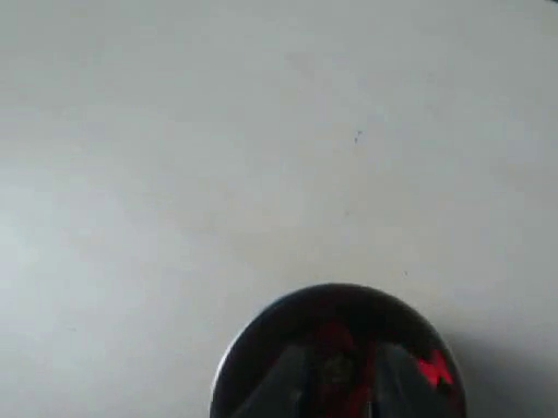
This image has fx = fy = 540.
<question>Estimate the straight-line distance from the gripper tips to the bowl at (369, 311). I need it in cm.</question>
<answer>3.6</answer>
